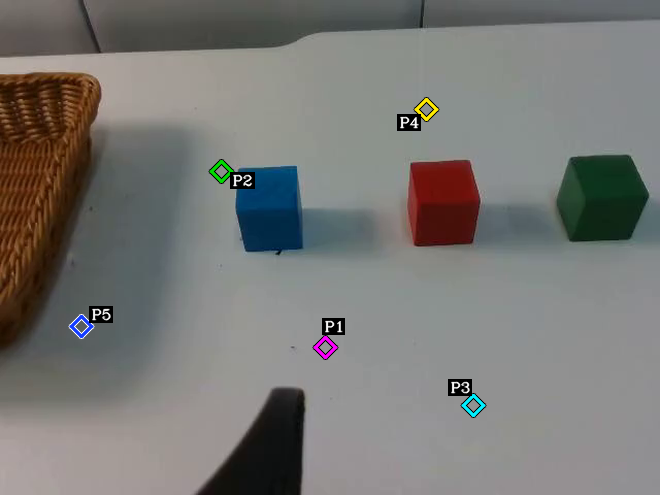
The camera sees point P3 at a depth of 40.6 centimetres.
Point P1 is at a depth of 43.9 centimetres.
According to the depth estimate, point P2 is 56.8 centimetres from the camera.
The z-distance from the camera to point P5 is 45.9 centimetres.
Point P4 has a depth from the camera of 62.1 centimetres.
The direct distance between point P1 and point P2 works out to 21.5 centimetres.
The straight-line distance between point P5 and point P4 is 37.6 centimetres.
